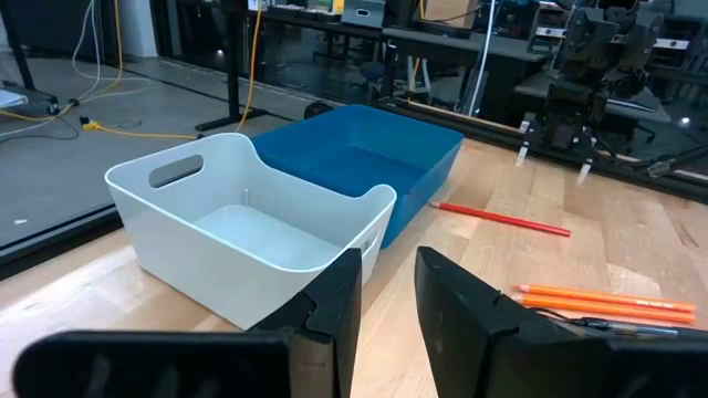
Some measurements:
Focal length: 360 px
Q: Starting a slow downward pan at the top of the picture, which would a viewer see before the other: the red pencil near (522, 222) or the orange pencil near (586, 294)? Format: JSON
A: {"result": "the red pencil"}
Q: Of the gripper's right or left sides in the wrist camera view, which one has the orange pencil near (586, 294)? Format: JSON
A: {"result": "right"}
